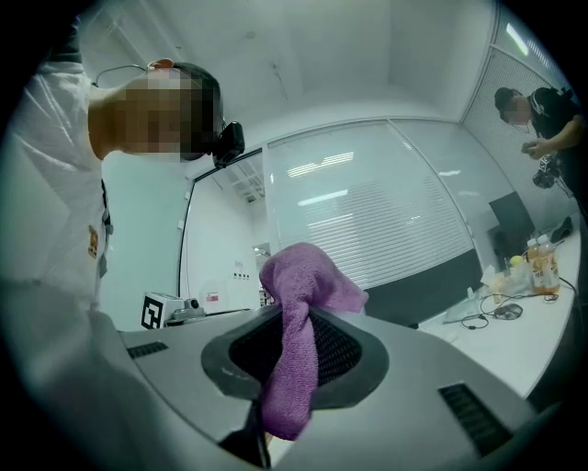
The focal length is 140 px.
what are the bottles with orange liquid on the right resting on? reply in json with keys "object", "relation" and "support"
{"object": "bottles", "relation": "on", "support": "white table"}

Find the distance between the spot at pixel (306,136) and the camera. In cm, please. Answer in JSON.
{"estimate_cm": 113.7}

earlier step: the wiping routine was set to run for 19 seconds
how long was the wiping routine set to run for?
19 seconds

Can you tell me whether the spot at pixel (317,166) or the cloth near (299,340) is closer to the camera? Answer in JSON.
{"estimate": "cloth near (299,340)"}

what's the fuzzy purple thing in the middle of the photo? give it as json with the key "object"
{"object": "cloth"}

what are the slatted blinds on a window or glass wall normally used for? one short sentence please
they're used to block light and give some privacy.

